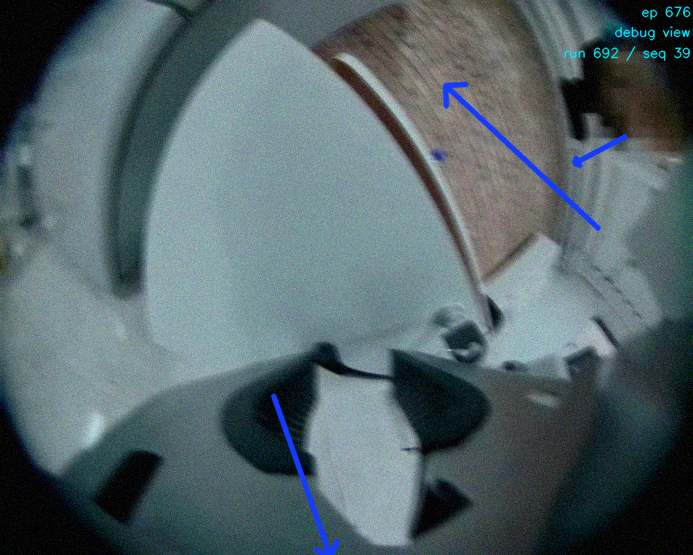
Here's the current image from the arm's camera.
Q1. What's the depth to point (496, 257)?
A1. 129.0 centimeters

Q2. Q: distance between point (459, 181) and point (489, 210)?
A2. 41.7 centimeters

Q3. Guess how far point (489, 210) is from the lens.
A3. 94.5 centimeters

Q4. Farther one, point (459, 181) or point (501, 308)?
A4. point (501, 308)

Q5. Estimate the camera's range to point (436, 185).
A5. 21.1 centimeters

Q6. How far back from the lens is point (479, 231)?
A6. 105.1 centimeters

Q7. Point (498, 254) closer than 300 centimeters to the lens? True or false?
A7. true

